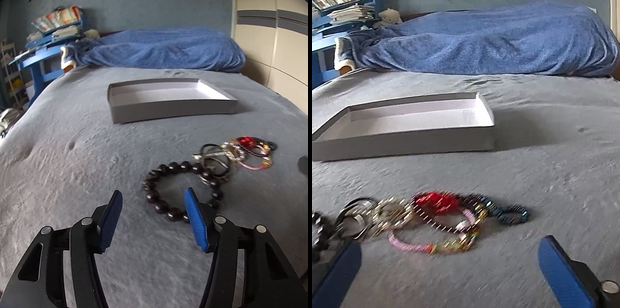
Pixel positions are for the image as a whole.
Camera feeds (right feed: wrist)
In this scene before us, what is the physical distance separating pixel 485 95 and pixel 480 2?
1.406 metres

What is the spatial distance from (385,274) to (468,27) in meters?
1.227

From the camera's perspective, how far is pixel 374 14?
4.741 ft

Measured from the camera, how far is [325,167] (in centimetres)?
31.2

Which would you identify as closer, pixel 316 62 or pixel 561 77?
pixel 561 77

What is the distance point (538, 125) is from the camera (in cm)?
41.5

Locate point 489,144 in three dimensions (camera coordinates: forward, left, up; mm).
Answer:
(326, -33, 13)

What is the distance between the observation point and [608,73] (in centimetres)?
91.2

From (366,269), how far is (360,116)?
1.304ft

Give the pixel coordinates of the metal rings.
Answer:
(357, 219)

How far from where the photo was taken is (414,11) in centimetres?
159.2

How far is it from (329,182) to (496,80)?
25.10 inches

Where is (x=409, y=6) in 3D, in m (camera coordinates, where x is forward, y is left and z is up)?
(1.572, 0.421, 1.198)

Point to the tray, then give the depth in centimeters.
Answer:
[329, 150], 31.2 centimeters

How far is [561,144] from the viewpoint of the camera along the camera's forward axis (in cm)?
34.9

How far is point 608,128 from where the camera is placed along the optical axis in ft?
1.348

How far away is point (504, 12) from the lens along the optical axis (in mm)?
1137

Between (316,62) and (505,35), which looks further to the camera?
(316,62)

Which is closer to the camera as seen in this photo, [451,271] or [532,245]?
[451,271]
